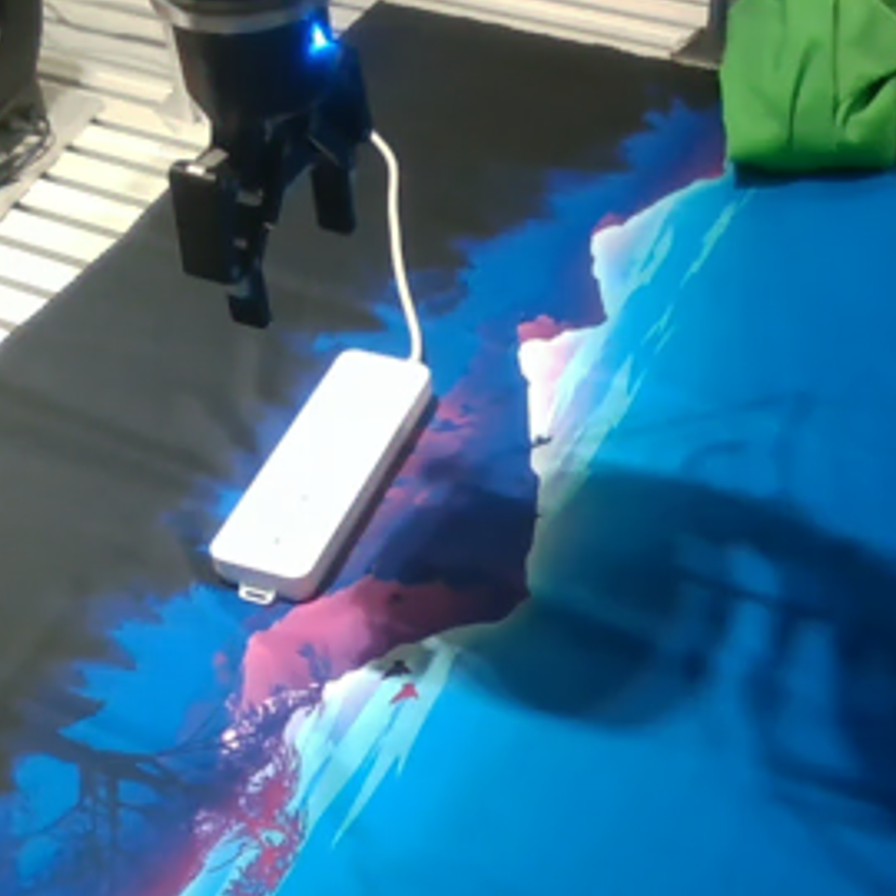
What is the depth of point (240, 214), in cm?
76.3
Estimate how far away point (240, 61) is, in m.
0.702
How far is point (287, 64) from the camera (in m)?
0.708
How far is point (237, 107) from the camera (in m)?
0.720
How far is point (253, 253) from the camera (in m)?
0.767
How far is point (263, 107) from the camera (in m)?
0.720
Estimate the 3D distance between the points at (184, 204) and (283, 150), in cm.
5.7
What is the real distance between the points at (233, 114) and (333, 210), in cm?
13.2
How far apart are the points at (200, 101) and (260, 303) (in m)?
0.107
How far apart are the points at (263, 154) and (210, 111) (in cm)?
3.4
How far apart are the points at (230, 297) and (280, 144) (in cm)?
8.3
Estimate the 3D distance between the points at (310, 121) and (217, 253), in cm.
8.6
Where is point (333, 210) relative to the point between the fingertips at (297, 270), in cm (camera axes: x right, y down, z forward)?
1.8, -3.6, 1.5
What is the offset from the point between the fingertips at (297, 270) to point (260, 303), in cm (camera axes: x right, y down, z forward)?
-1.3, 2.6, -4.4
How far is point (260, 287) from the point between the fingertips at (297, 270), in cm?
5.4
